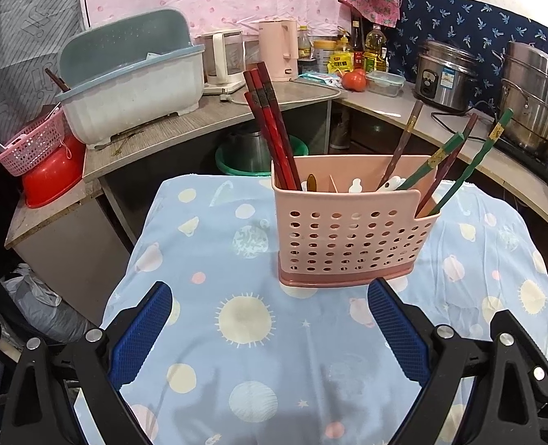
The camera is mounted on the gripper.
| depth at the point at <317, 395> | 8.2 inches |
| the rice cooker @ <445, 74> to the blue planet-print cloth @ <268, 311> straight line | 36.6 inches |
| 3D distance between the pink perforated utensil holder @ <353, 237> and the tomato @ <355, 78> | 31.5 inches |
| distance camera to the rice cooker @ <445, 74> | 24.1 inches |
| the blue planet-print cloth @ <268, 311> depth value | 11.0 inches |
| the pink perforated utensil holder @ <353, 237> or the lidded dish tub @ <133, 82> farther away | the lidded dish tub |
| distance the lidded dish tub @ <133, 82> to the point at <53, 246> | 18.8 inches |
